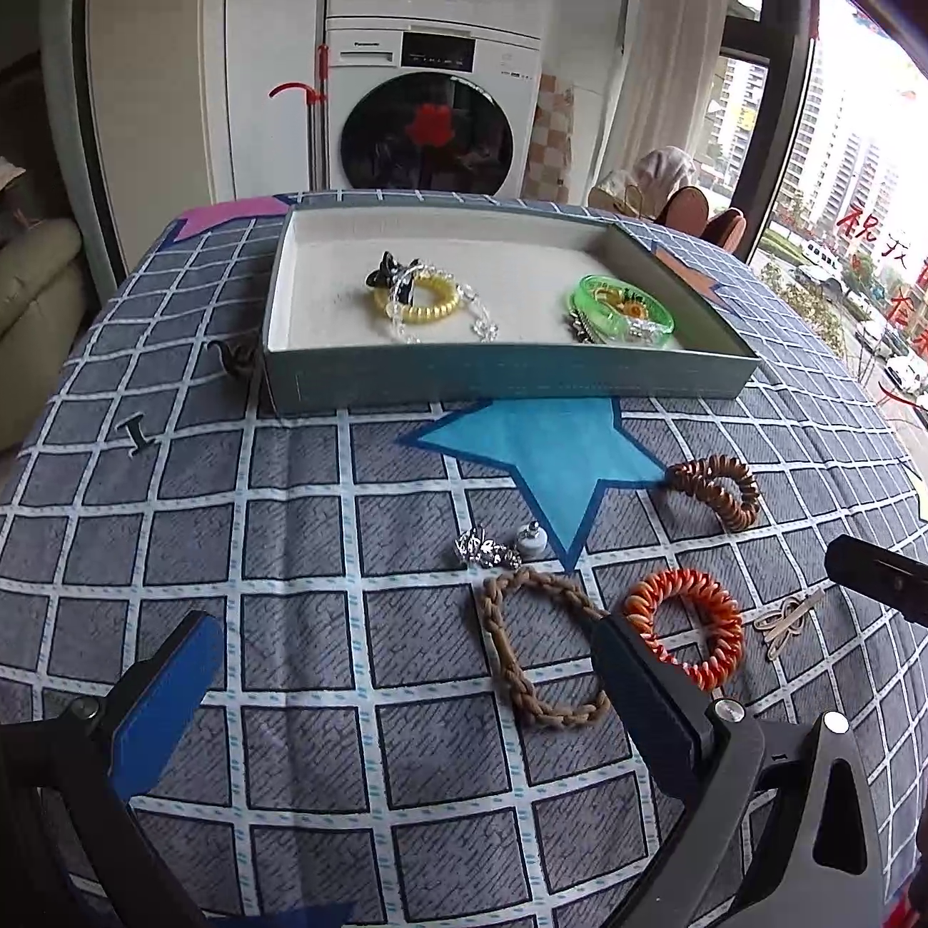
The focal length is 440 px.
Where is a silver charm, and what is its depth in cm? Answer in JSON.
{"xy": [482, 550], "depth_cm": 16.8}
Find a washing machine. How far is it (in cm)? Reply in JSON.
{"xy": [428, 115], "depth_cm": 81.6}
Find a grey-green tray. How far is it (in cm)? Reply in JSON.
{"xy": [500, 375], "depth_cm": 20.8}
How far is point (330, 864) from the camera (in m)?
0.10
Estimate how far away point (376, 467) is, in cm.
19.0
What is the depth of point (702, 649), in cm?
14.3
